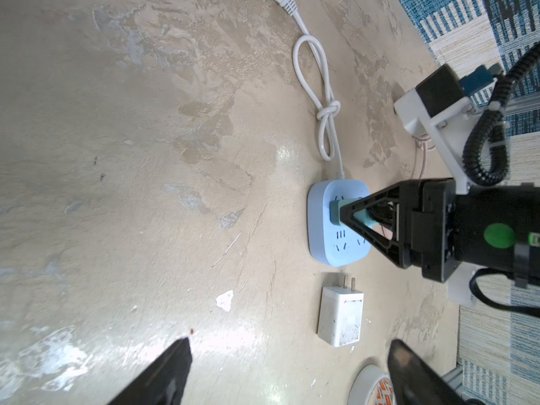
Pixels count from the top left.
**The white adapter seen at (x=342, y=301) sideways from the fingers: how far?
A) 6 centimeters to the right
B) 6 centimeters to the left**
A

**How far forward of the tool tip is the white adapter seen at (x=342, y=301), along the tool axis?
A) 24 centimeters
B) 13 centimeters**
B

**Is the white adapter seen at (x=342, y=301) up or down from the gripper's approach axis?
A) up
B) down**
B

